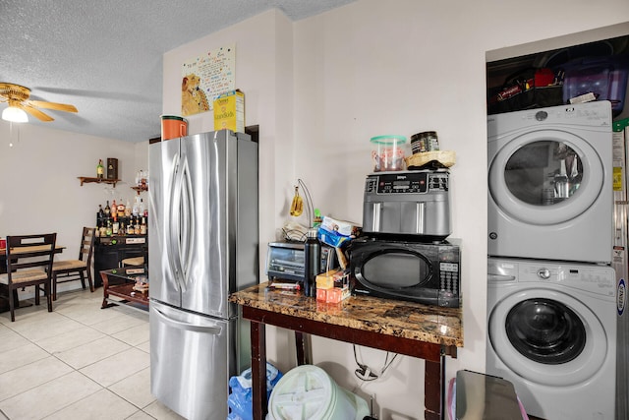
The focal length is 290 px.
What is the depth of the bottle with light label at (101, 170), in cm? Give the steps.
Edges: (100, 159), (100, 178)
Real size ≈ 35.4 cm
Size in pixels = 178 − 159 = 19 px
Depth = focal length × real size ÷ size in pixels = 290 × 35.4 ÷ 19 = 540.3 cm
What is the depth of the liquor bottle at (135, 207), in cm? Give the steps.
Edges: (136, 196), (135, 215)
Real size ≈ 36.7 cm
Size in pixels = √((136 − 135)² + (215 − 196)²) = 19 px
Depth = focal length × real size ÷ size in pixels = 290 × 36.7 ÷ 19 = 560.2 cm
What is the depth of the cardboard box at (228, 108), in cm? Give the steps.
Edges: (235, 89), (235, 132)
Real size ≈ 29.4 cm
Size in pixels = 132 − 89 = 43 px
Depth = focal length × real size ÷ size in pixels = 290 × 29.4 ÷ 43 = 198.3 cm
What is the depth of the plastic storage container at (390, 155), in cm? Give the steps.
Edges: (388, 135), (388, 171)
Real size ≈ 20.0 cm
Size in pixels = 171 − 135 = 36 px
Depth = focal length × real size ÷ size in pixels = 290 × 20.0 ÷ 36 = 161.1 cm
